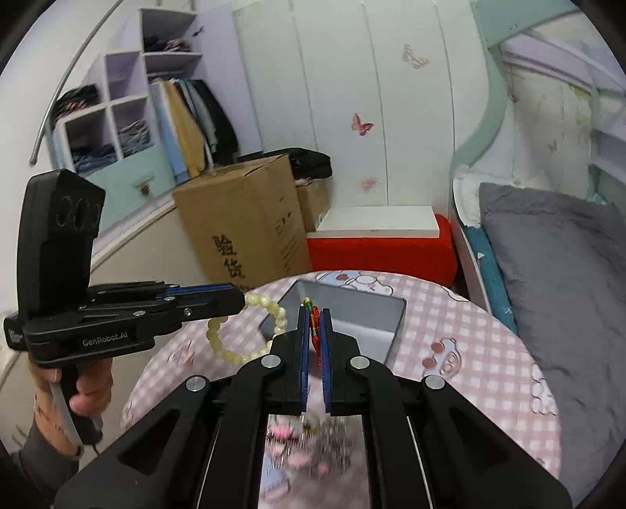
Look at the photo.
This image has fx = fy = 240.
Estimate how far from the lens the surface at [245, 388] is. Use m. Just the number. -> 0.064
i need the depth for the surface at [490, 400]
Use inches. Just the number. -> 6.8
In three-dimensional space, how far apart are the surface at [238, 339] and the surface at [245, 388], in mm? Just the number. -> 288
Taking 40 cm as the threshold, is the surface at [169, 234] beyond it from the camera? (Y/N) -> Y
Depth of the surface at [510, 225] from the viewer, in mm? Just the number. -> 732
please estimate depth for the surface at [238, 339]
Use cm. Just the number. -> 32.7
